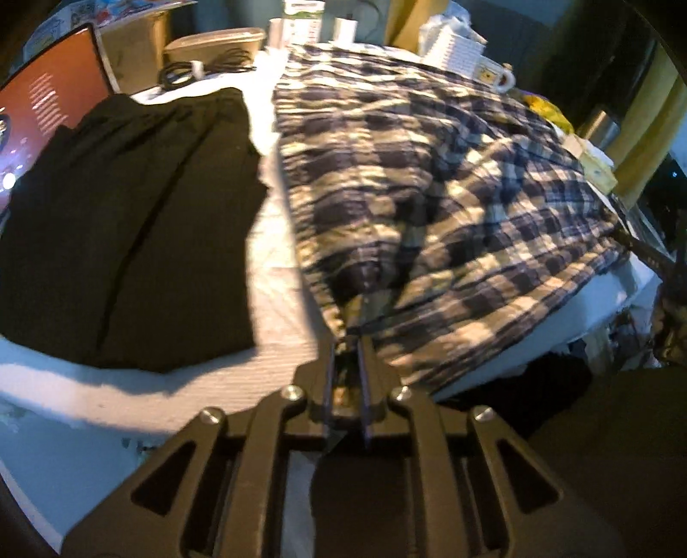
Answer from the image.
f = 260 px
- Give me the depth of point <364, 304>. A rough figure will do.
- 13 centimeters
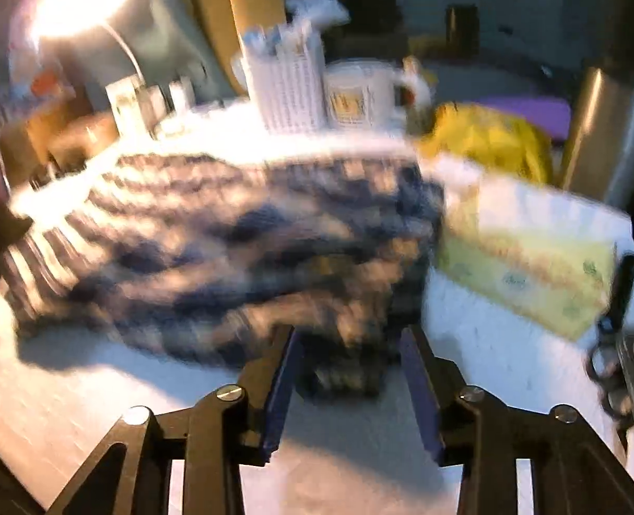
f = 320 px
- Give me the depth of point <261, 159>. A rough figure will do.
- 39 centimeters
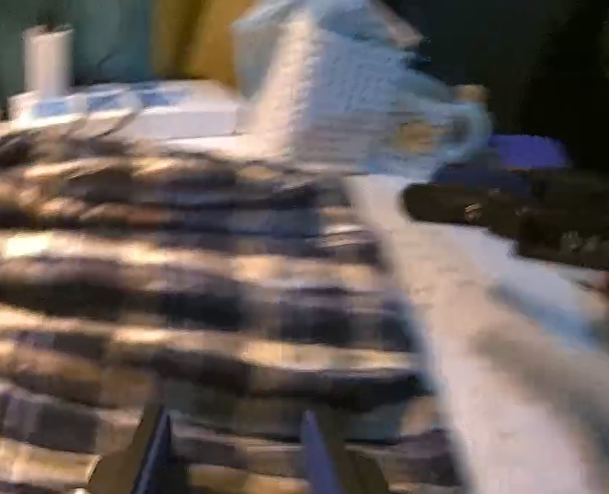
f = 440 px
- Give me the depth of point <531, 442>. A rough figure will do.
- 21 centimeters
